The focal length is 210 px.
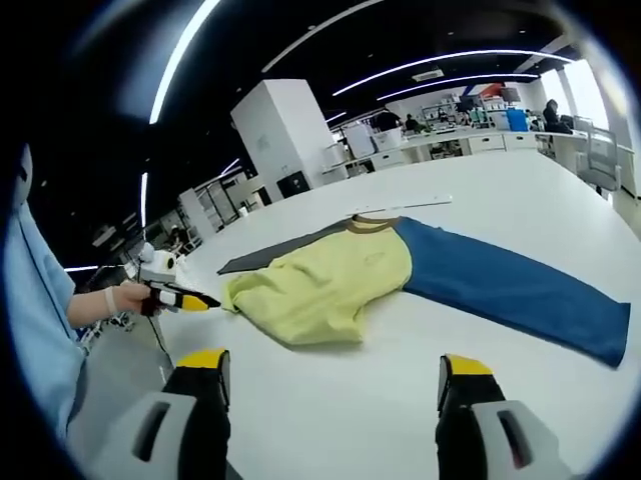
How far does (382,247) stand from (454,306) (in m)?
0.179

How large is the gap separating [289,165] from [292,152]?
0.203m

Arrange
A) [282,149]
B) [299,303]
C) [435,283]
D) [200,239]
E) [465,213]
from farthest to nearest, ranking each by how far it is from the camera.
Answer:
[200,239] > [282,149] > [465,213] > [299,303] > [435,283]

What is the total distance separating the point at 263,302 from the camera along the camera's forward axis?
31.8 centimetres

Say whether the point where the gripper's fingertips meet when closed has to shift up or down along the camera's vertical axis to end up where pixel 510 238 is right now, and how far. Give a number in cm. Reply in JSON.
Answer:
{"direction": "up", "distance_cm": 8.3}

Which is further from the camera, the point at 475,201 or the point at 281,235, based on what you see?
the point at 281,235

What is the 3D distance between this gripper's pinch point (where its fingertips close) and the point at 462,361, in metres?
0.071

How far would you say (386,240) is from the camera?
0.370m

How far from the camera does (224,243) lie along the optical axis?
3.368ft

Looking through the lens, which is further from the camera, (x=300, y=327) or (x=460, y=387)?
(x=300, y=327)

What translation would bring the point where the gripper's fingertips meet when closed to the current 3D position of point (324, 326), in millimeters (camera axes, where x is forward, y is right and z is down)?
(84, -19, 17)

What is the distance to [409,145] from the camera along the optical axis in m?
2.015

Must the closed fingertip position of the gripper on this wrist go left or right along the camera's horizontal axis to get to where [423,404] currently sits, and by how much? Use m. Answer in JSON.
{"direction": "right", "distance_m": 0.062}

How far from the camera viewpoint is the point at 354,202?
0.687 m

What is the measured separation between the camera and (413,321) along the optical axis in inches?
8.11

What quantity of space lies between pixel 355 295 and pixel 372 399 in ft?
0.414

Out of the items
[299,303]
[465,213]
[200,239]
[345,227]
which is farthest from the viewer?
[200,239]

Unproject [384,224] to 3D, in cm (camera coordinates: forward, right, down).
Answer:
(42.3, 10.9, -6.8)

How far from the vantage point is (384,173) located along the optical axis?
0.969 m

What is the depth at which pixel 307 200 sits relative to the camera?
3.519 feet

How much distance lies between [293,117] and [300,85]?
79.0 cm

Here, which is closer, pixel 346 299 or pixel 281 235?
pixel 346 299

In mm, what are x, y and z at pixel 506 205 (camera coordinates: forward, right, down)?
(302, 345, -103)

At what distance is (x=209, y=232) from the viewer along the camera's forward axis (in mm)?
5212

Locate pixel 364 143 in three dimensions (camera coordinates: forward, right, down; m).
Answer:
(2.190, 0.383, -1.331)

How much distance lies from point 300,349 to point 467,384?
0.203m

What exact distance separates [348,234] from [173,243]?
5.527m
